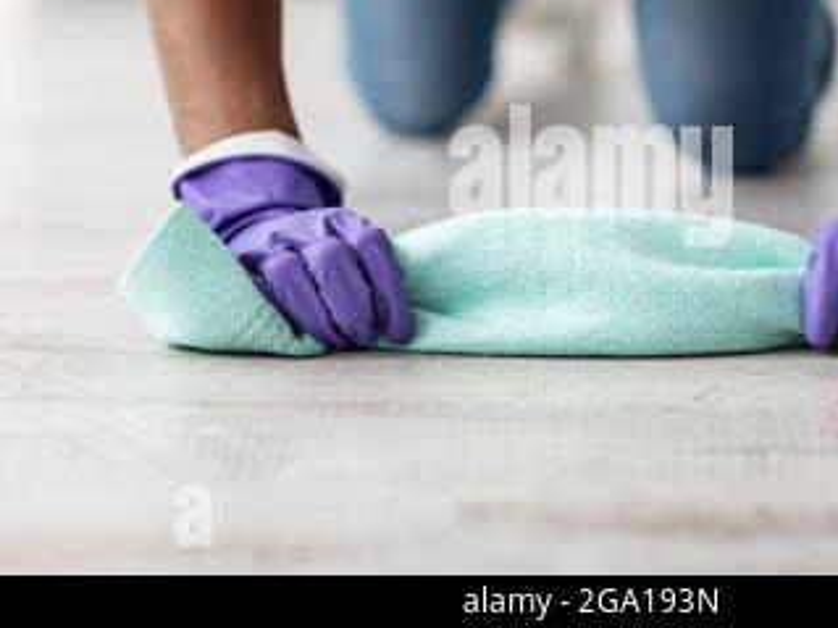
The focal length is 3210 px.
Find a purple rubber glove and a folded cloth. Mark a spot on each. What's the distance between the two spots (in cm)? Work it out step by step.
Purple rubber glove: at (303, 248), depth ≈ 163.0 cm
Folded cloth: at (579, 292), depth ≈ 165.8 cm
Offset across the image ≈ 14.2 cm
Depth offset = 165.8 − 163.0 = 2.8 cm
Straight-line distance = √(offset across the image² + depth offset²) = √(14.2² + 2.8²) = 14.5 cm
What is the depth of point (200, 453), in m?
1.51
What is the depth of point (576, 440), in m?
1.53
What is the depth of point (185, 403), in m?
1.58
